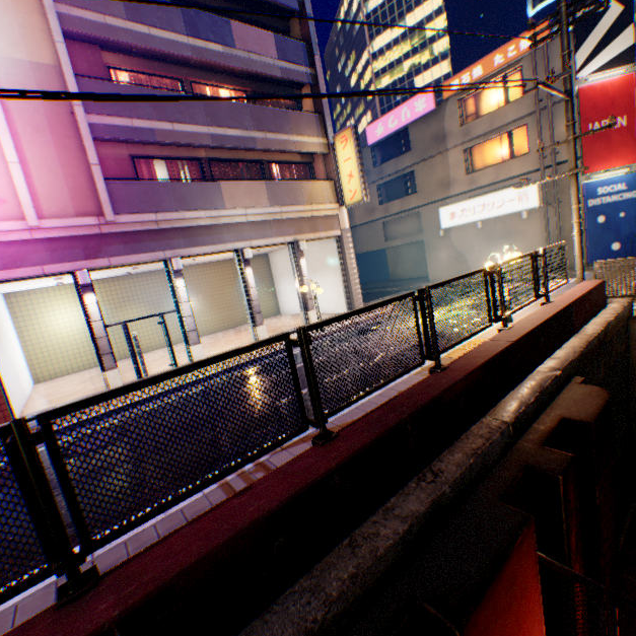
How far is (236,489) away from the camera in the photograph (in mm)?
4705

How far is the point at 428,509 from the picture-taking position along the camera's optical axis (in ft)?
11.2

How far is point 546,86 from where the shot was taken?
8.05 m

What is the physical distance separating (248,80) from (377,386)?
54.0 ft

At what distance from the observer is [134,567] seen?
7.88ft

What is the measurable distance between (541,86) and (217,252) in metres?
11.4

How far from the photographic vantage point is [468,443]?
4.30 meters

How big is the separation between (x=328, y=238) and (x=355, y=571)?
15.3 metres

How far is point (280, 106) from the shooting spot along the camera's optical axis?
648 inches

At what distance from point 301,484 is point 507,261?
628 cm

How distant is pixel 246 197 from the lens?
13.6m

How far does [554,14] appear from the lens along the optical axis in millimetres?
8999

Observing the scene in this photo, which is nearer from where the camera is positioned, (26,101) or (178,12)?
(26,101)

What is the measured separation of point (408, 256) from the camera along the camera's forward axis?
31.5 m

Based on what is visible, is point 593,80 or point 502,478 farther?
point 593,80

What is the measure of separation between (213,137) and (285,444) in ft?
40.0

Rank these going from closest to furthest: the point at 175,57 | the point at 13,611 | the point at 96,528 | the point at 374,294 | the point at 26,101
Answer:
the point at 13,611 → the point at 96,528 → the point at 26,101 → the point at 175,57 → the point at 374,294

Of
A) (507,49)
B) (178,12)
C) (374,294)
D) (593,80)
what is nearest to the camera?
(178,12)

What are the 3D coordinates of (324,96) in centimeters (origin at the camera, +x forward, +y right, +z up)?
(504, 9, 343)

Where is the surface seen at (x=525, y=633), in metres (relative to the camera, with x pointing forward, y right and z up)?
(3.41, 2.20, -3.33)

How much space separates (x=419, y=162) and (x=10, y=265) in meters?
23.5

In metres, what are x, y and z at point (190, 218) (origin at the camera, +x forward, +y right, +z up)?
(12.25, -4.81, 3.74)

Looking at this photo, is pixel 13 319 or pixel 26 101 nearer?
pixel 26 101
